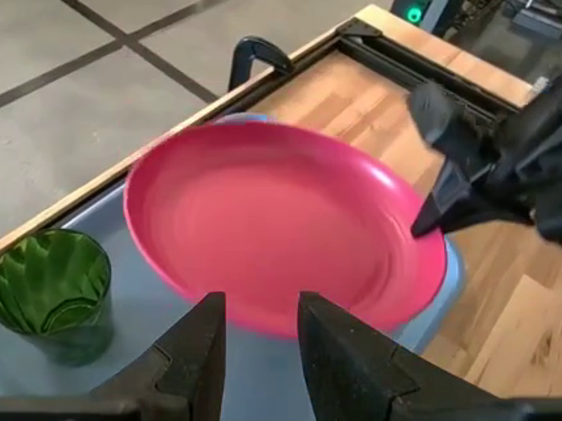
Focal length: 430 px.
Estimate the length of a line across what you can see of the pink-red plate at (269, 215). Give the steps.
Physical size ≈ 24.5 cm
Edge pixels: (126, 183), (441, 280)
Size in the image = √((441 − 126)² + (280 − 183)²) = 330 px
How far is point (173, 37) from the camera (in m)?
2.227
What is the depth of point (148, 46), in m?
2.155
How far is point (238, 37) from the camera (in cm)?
229.7
